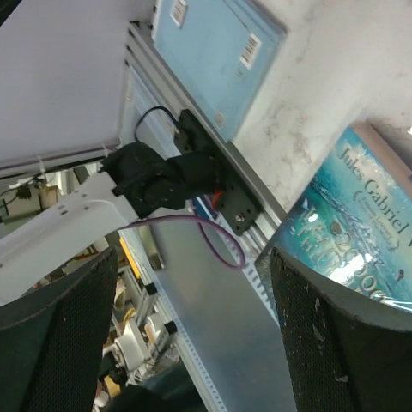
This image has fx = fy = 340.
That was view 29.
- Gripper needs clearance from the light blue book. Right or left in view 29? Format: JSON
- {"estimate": "left"}
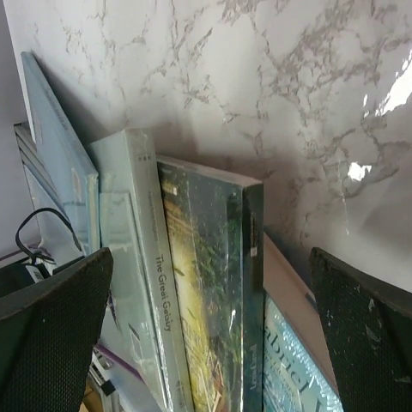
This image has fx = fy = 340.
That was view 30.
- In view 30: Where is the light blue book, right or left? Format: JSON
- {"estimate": "left"}
